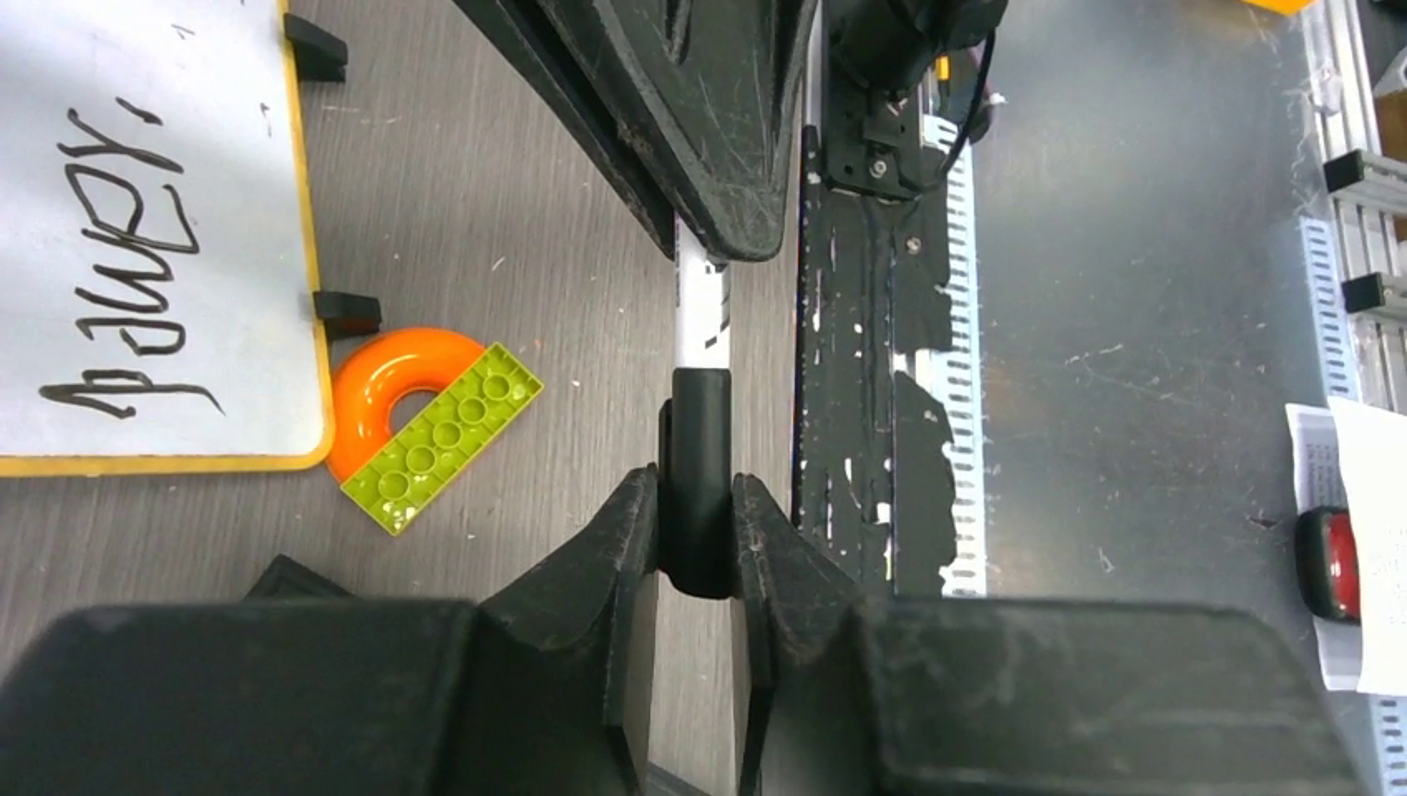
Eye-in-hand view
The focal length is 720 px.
Q: How big is the green brick seen at (432, 448) along its longest side?
A: 0.095 m
Q: Determine whether the green brick seen at (432, 448) is narrower than 0.01 m.
A: no
Q: Is the green brick seen at (432, 448) nearer the camera than the whiteboard seen at (163, 347), or is it the reverse?
A: the whiteboard
